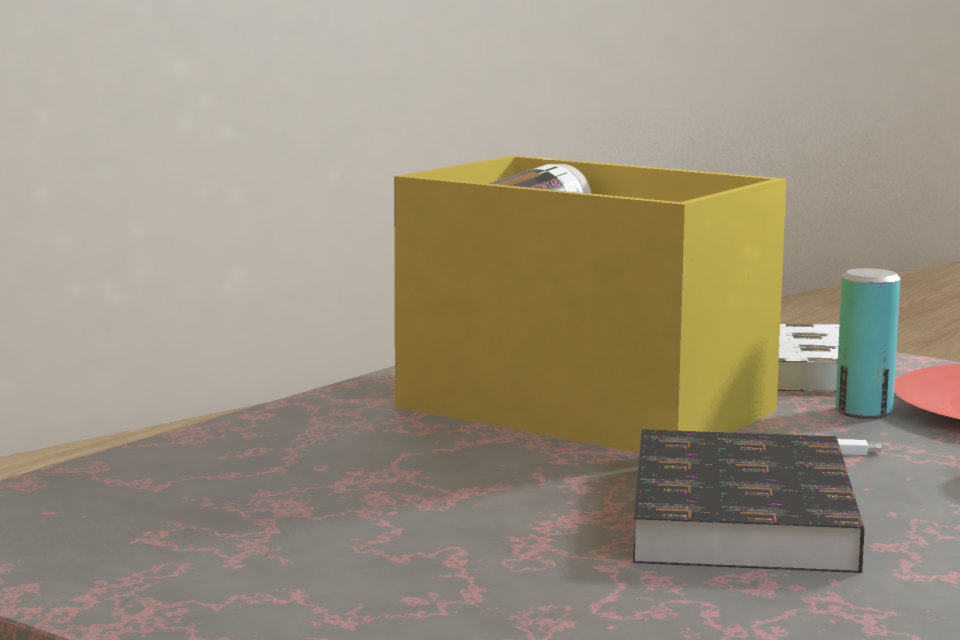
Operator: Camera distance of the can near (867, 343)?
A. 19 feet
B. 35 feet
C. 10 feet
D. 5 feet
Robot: D
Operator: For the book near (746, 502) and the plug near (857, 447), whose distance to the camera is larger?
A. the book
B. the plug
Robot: B
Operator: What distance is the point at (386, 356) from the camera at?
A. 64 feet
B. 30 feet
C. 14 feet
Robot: C
